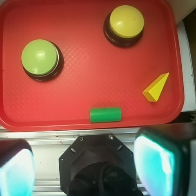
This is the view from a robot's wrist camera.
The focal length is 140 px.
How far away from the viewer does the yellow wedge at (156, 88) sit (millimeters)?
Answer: About 274 mm.
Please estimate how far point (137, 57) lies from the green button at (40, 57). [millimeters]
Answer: Around 207 mm.
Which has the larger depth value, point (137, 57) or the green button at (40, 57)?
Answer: I'd go with point (137, 57).
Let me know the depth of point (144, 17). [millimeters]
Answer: About 312 mm from the camera.
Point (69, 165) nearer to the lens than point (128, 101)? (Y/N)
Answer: Y
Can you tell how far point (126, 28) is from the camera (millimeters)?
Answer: It's 265 mm away.
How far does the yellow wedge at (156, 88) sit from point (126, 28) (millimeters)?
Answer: Straight line: 131 mm.
